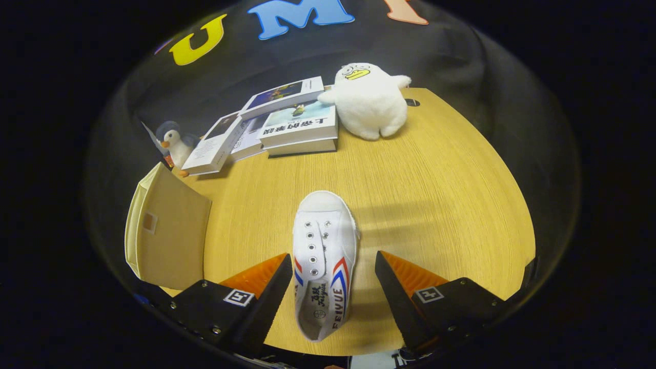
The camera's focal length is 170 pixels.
Find the real distance, not the image one, between the table at (441, 195) and the surface at (323, 265). [inches] Number only.
Answer:
9.0
Figure out whether the table at (441, 195) or the white shoe at (324, 261) is nearer the camera.
Answer:
white shoe
What's the camera depth reading for the surface at (323, 265) in inches? Number only.
Answer:
7.2
How far away does the surface at (211, 138) sit from the point where this was shot in inches? Number only.
Answer:
15.9
How far is the white shoe at (324, 261) from the surface at (211, 138) in inches? Number only.
Answer:
20.4
Distance between the surface at (414, 143) and the surface at (216, 132) please
[inches] Number only.
Answer:
22.7
Looking at this photo, what's the depth of the surface at (216, 132) in inches? Number only.
Answer:
16.6
Compare the surface at (416, 102) with the surface at (342, 99): which one is closer to the camera?
Answer:
surface at (342, 99)
